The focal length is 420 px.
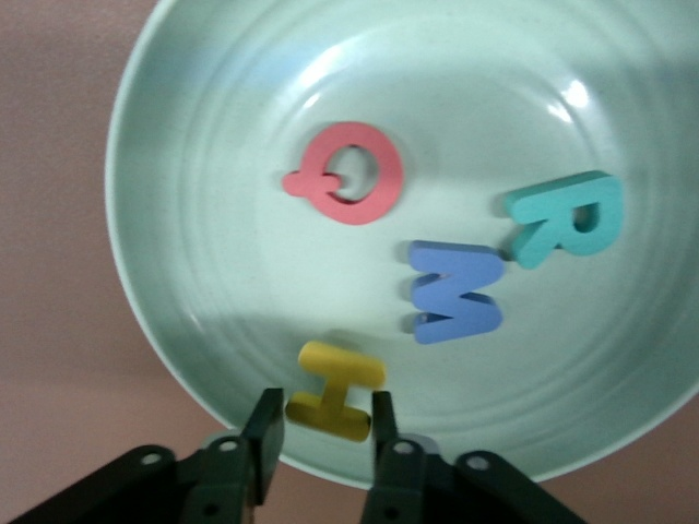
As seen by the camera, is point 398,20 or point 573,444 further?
point 573,444

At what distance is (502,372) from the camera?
167mm

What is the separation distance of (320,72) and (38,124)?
4.10 inches

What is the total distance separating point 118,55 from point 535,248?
15.2 cm

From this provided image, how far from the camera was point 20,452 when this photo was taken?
22.0cm

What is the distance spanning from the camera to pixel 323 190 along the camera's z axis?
0.14 meters

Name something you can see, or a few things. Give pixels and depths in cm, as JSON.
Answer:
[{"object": "mint green plate", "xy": [143, 296], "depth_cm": 14.6}]

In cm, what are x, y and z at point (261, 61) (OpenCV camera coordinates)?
(-2.8, -6.2, 12.8)

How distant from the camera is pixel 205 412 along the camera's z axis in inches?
7.82

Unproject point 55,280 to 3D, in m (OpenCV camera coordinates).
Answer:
(-0.125, 0.006, 0.175)

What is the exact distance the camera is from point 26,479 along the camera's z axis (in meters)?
0.23

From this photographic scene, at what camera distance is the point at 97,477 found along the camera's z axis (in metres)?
0.10

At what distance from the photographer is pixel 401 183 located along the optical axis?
0.452 ft

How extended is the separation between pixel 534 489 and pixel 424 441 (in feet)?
0.16

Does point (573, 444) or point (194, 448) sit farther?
point (194, 448)

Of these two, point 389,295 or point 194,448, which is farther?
point 194,448

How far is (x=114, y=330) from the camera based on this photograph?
183 millimetres
